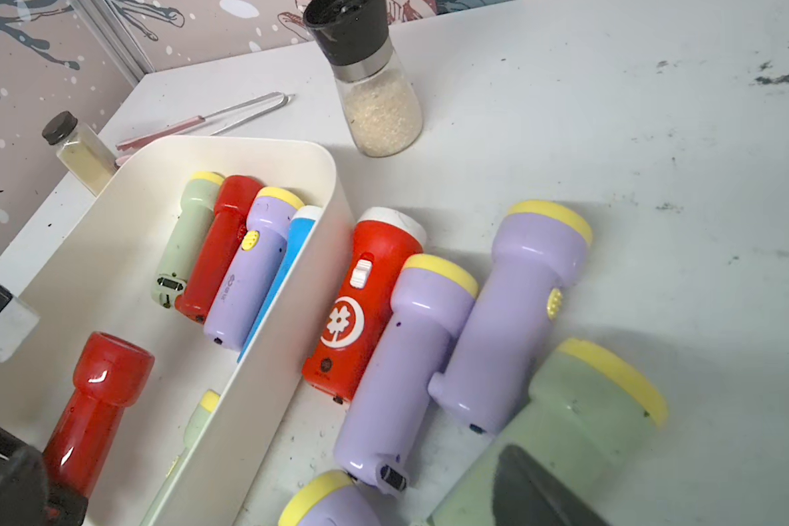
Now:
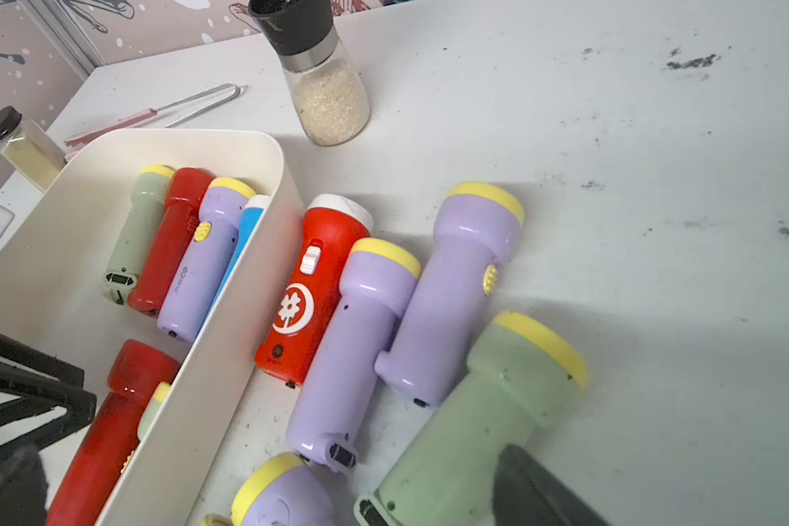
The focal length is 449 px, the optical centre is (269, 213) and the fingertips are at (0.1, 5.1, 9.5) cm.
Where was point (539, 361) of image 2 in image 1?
[611, 394]
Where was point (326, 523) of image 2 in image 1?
out of view
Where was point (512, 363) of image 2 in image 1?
[580, 394]
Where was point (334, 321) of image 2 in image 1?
[386, 337]
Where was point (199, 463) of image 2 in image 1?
[244, 472]
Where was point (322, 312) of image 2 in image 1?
[373, 328]
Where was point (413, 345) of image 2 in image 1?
[469, 368]
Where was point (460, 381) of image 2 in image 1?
[521, 410]
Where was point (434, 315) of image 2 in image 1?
[493, 338]
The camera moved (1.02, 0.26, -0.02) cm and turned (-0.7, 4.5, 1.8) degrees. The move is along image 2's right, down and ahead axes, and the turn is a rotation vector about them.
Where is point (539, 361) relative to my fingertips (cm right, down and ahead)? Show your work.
Same point in image 1: (611, 394)
Lens distortion: small
With the camera's turn undone = (611, 394) rotated by (0.7, -4.5, -1.8) degrees = (562, 368)
Disparity in x = 562 - 539 = 23 px
Pixels from centre = 562 - 269 = 293 px
Depth = (focal length * move right - pixels from centre * move ahead) / disparity = (449 * 1.02 - 293 * (-0.02)) / 23 = (457.98 - (-5.86)) / 23 = 463.84 / 23 = 20.2 cm
Right of the camera ~ 12.2 cm
Down from the camera ~ 6.3 cm
Offset = (right, down, depth) - fingertips = (12.2, 6.3, 20.2) - (0.1, 5.1, 9.5) = (12.1, 1.2, 10.7) cm
If I closed now, would that point be between the fingertips? no
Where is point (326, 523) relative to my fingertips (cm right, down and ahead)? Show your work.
Same point in image 1: out of view, so can't triangulate
Depth by eye ~ 20.8 cm
Right of the camera ~ 2.6 cm
Down from the camera ~ 13.4 cm
Offset = (right, down, depth) - fingertips = (2.6, 13.4, 20.8) - (0.1, 5.1, 9.5) = (2.5, 8.3, 11.3) cm
If I closed now, would that point be between the fingertips? no
